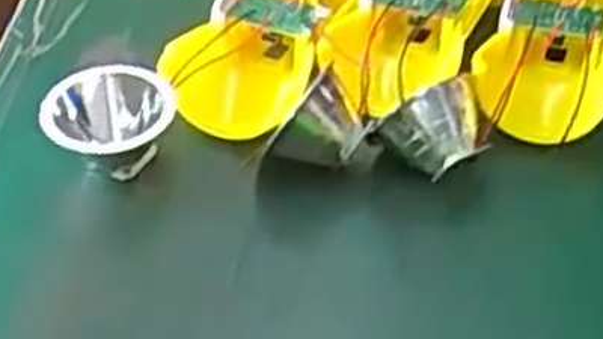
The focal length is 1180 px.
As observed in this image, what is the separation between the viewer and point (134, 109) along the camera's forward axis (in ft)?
1.33

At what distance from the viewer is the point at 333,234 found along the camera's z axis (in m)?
0.40

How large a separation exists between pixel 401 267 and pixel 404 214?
0.091 ft

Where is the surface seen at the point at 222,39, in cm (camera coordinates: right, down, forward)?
(-3.0, -4.9, 44.2)

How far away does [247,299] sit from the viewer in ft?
1.20

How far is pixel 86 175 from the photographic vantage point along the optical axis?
40.8 centimetres

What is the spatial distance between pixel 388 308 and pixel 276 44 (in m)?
0.13

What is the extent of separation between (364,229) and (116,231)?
8.2 cm

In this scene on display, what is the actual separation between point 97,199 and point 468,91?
0.13 m

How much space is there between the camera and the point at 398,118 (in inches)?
15.65

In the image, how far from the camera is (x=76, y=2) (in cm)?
49.4

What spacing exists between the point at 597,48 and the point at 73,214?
20.2 centimetres

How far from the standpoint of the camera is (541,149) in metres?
0.42

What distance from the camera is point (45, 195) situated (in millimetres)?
397

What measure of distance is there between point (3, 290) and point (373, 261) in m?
0.12

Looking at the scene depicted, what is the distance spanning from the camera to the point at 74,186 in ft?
1.32

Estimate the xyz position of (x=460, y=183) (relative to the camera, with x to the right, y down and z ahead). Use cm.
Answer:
(5.6, 0.5, 41.0)

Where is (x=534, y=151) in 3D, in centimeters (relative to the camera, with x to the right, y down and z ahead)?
(8.4, -0.7, 42.4)
